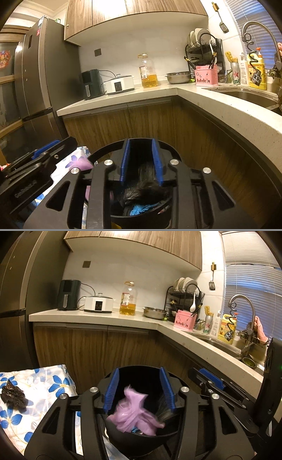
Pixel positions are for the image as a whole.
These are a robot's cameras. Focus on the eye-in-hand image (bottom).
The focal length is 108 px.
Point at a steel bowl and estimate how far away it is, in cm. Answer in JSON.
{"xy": [154, 313], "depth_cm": 105.8}
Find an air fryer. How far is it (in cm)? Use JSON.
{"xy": [68, 295], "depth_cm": 73.2}
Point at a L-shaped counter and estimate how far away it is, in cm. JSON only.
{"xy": [105, 317], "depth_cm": 63.2}
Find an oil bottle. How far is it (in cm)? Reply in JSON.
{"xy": [128, 299], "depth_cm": 95.0}
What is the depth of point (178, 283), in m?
0.982
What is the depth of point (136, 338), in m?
0.756
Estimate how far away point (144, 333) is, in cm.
76.0
